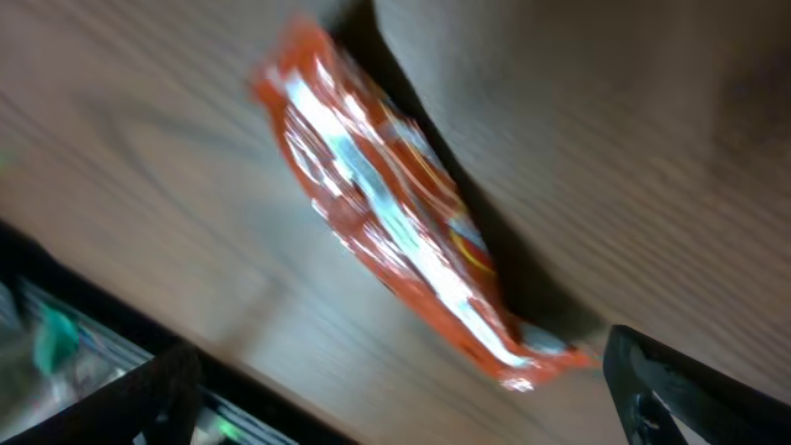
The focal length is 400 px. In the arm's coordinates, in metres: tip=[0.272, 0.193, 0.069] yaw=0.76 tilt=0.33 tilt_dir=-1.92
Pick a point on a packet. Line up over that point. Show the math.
Packet: at (396, 247)
Going straight down, the gripper lands at: (441, 232)
Offset right in the picture ~ -0.016 m
Offset up in the picture ~ -0.008 m
Picture right, in the arm's axes = (cos(yaw), sin(yaw)) = (cos(0.76), sin(0.76)) = (0.725, 0.689)
Picture up, in the arm's axes = (-sin(yaw), cos(yaw)) = (-0.689, 0.725)
Move = offset right * picture right + offset up * picture up = -0.016 * (0.725, 0.689) + (-0.008) * (-0.689, 0.725) = (-0.006, -0.017) m
Target = tip + move = (0.272, 0.193) + (-0.006, -0.017) = (0.266, 0.176) m
Length of the move = sqrt((-0.006)**2 + (-0.017)**2) = 0.018 m
Already lined up (within 0.02 m)? 0.018 < 0.02, so yes
